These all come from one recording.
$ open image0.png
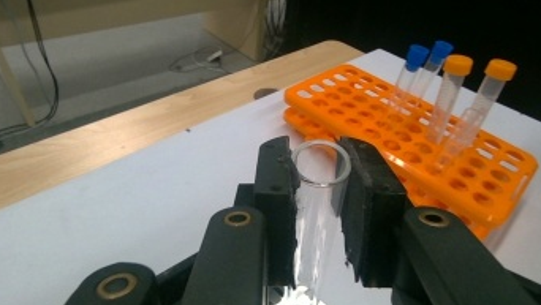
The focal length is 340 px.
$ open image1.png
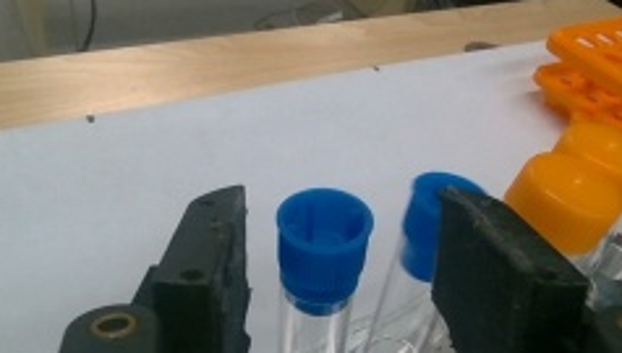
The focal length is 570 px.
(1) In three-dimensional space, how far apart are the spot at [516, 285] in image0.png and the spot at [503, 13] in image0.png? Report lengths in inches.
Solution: 44.0 inches
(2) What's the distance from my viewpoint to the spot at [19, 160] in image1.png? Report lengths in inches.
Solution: 10.8 inches
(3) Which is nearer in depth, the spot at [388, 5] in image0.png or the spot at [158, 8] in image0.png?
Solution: the spot at [388, 5] in image0.png
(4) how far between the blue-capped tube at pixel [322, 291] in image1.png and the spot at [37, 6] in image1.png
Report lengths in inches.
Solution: 62.5 inches
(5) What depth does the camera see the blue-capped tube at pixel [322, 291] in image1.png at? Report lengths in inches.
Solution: 3.4 inches
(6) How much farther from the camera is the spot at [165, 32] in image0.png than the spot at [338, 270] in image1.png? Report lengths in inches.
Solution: 83.0 inches
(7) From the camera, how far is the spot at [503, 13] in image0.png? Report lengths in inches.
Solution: 35.9 inches
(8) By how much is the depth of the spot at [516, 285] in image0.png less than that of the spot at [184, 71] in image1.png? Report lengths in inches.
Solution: 13.8 inches
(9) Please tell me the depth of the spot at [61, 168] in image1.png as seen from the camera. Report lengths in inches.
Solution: 10.9 inches
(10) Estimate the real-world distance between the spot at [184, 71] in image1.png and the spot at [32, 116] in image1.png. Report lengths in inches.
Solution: 4.3 inches
